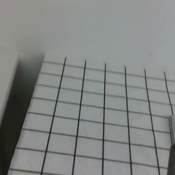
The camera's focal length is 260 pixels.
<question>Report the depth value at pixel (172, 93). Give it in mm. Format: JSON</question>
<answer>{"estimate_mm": 615}</answer>
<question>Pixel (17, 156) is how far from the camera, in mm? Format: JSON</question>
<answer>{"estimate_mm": 438}</answer>
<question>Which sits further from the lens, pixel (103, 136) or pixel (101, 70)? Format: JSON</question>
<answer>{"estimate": "pixel (101, 70)"}</answer>
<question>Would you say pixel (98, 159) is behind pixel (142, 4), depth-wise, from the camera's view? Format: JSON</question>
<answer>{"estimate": false}</answer>
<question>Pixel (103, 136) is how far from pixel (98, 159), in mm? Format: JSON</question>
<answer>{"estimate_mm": 53}</answer>
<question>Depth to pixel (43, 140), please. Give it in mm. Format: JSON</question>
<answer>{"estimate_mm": 471}</answer>
